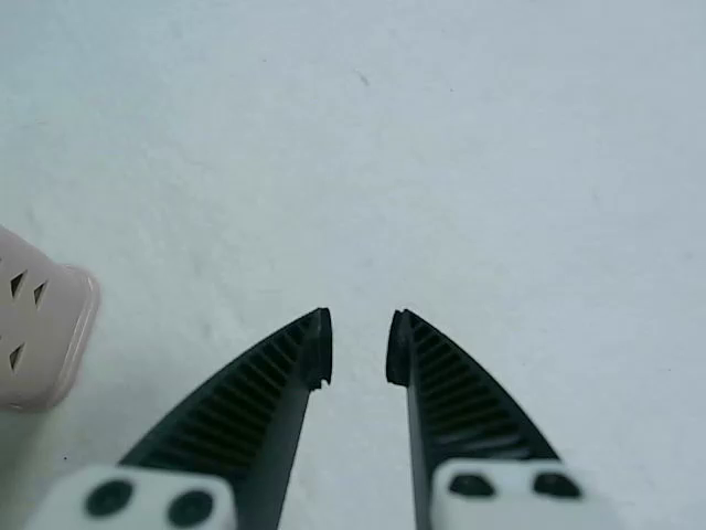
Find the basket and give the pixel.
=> <39, 331>
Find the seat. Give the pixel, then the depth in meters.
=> not in this picture
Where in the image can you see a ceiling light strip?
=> not in the image
